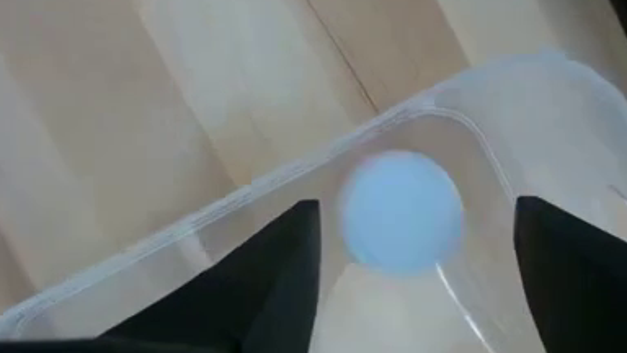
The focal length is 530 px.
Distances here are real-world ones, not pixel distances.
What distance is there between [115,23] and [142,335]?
0.454 ft

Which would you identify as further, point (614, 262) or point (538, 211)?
point (538, 211)

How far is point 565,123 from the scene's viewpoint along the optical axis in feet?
0.57

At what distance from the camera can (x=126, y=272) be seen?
0.610ft

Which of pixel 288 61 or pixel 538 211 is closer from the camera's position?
pixel 538 211

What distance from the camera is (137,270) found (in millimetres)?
186

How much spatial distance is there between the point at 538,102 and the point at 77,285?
0.540 feet

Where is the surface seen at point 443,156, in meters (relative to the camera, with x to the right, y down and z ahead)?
(0.044, -0.007, 0.176)

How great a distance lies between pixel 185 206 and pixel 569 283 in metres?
0.13

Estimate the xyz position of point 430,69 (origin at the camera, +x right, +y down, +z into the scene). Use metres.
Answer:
(0.039, -0.036, 0.172)

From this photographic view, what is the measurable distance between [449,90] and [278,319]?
11.9cm

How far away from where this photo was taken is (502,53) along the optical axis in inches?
6.70

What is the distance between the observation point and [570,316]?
3.20 inches

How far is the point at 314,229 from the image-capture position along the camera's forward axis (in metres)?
0.10

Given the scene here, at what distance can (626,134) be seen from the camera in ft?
0.56

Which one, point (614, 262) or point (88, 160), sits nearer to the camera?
point (614, 262)

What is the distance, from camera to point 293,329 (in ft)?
0.28

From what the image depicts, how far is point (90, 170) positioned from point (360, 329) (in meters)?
0.10

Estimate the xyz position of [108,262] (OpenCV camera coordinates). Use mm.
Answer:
(-66, 28, 186)

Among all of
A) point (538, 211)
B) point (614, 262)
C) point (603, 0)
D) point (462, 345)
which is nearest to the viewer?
point (614, 262)

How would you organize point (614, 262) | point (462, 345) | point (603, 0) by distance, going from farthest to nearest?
point (462, 345)
point (603, 0)
point (614, 262)

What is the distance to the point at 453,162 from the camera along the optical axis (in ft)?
0.58

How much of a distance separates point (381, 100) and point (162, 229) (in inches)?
3.29
